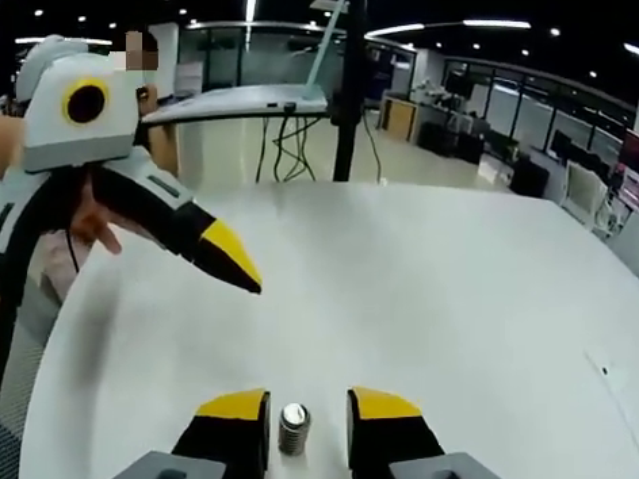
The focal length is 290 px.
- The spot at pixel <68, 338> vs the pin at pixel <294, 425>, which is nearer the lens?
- The pin at pixel <294, 425>.
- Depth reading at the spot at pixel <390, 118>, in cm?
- 472.7 cm.
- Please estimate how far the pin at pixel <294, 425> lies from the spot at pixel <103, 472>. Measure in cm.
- 13.9 cm.
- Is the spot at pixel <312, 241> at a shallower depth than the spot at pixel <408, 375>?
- No.
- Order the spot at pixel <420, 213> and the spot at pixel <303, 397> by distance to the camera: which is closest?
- The spot at pixel <303, 397>.
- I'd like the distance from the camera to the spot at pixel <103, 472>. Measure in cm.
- 9.3 cm.
